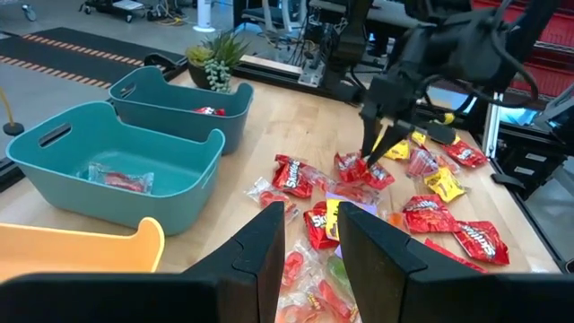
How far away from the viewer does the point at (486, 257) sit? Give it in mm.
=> 377 millimeters
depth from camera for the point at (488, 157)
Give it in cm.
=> 62.1 centimeters
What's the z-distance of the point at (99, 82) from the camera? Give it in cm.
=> 239.0 centimeters
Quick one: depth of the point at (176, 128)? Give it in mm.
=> 428 millimeters
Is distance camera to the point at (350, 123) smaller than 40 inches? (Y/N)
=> Y
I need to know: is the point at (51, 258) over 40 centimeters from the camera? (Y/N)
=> N
